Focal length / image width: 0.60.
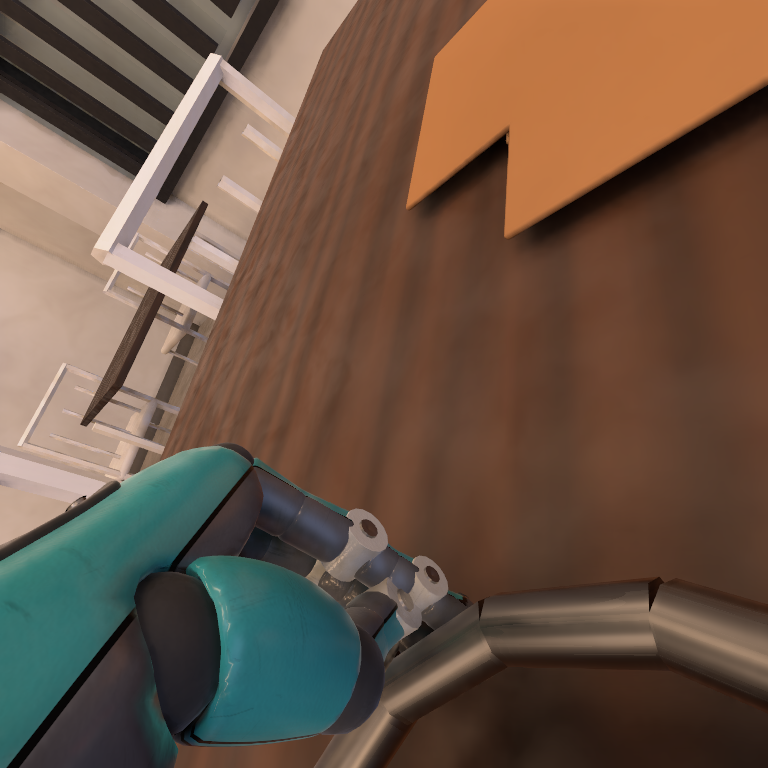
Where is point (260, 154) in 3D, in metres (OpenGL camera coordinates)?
(-0.790, 1.468, -3.042)

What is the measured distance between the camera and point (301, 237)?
0.419m

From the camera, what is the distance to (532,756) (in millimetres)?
99

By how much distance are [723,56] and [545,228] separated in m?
0.062

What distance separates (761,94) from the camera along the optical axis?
0.405 ft

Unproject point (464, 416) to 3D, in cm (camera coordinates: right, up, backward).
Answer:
(2.7, -1.1, -15.9)

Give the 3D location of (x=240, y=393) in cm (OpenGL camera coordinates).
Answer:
(-11.0, -0.7, -36.4)

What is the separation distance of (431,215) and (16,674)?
9.29 inches

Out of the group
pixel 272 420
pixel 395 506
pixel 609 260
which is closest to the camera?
pixel 609 260

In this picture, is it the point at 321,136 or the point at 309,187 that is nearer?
the point at 309,187

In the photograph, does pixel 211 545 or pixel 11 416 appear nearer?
pixel 211 545

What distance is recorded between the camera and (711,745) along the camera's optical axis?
3.11 inches

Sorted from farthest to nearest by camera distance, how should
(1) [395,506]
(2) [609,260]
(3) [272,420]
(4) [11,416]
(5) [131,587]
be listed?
(4) [11,416] → (3) [272,420] → (1) [395,506] → (2) [609,260] → (5) [131,587]

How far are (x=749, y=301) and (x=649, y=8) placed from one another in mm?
118

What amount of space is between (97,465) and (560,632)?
2688 millimetres

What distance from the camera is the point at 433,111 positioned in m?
0.269

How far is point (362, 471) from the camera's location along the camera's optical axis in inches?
7.57

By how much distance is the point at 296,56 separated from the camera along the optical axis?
8.151 ft

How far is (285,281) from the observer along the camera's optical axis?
0.399 meters

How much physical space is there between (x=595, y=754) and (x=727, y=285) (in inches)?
4.05

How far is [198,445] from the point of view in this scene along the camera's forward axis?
15.50 inches

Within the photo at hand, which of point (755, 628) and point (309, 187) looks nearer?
point (755, 628)

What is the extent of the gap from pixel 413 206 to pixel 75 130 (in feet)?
11.770
